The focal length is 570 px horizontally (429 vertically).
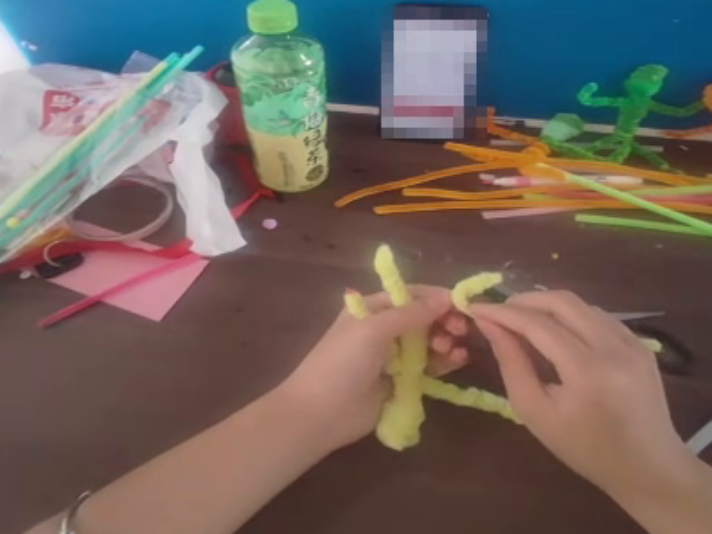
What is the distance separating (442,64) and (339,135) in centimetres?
12.8

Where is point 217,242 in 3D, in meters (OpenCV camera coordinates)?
(-0.095, -0.022, 0.402)

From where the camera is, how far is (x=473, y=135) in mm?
508

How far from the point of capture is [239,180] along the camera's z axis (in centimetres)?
47.9

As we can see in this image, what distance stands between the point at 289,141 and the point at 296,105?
4.6 cm

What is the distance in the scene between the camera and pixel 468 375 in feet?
1.195

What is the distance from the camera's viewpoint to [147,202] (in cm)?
46.1

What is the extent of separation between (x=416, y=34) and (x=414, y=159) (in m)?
0.148

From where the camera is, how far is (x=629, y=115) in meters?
0.473

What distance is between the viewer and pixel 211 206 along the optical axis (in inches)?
15.23

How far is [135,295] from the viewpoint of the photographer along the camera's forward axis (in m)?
0.418

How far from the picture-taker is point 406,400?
34.6cm

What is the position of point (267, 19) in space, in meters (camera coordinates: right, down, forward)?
(-0.052, -0.190, 0.301)

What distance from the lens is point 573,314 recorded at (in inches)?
11.95

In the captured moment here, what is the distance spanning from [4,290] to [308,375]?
0.809 feet

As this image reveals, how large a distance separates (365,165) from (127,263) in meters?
0.221

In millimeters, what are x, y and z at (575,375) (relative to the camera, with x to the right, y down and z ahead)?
(96, 58, 289)
